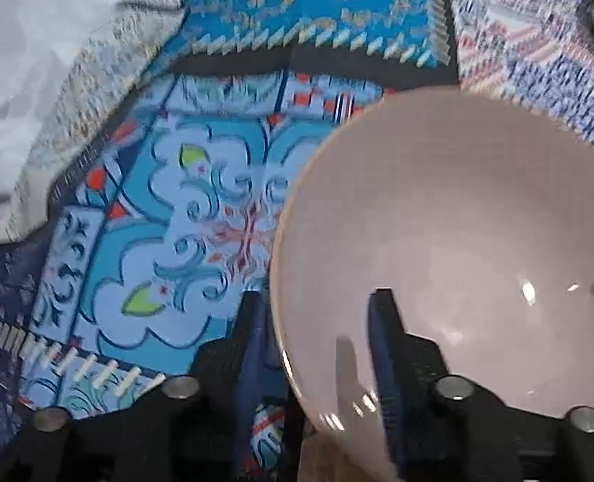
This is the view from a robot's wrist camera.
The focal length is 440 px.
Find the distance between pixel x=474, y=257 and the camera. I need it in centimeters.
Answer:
I'd say 16.8 cm.
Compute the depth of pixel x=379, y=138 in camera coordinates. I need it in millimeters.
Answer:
Around 153 mm.
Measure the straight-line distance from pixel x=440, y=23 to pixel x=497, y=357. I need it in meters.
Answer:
The distance is about 0.215 m.
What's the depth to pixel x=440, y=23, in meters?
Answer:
That's 0.256 m.
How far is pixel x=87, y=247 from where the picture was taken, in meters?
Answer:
Close to 0.185 m.
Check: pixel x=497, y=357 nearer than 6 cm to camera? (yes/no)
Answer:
No.
